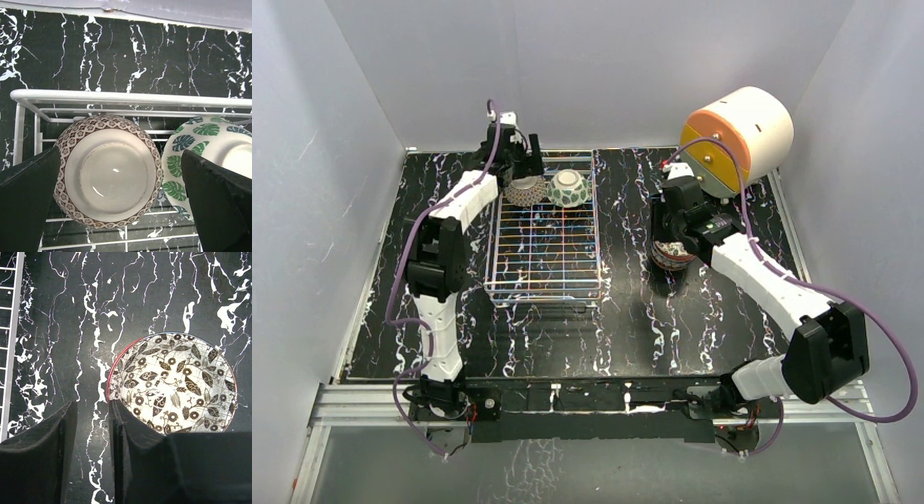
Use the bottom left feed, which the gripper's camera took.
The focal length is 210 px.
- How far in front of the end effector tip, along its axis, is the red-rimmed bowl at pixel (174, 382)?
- ~7.2 cm
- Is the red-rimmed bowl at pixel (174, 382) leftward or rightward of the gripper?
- Right
